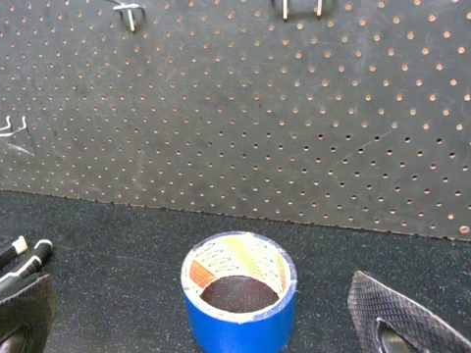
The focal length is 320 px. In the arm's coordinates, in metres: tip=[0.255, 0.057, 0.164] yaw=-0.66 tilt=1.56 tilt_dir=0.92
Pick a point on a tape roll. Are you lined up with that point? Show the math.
Tape roll: at (238, 288)
Going straight down, the gripper lands: below the image
Error right in the image: about 0.018 m
Error up in the image: about 0.138 m
Image right, in the arm's axes = (cos(yaw), sin(yaw)) = (cos(-0.66), sin(-0.66)) = (0.790, -0.613)
Image up, in the arm's axes = (-sin(yaw), cos(yaw)) = (0.613, 0.790)
Move = error right * image right + error up * image up = 0.018 * (0.790, -0.613) + 0.138 * (0.613, 0.790) = (0.099, 0.098) m
New position = tip + move = (0.255, 0.057) + (0.099, 0.098) = (0.354, 0.155) m
Distance to move = sqrt(0.099^2 + 0.098^2) = 0.139 m
Lined up (within 0.02 m)? 0.139 >= 0.02, so no
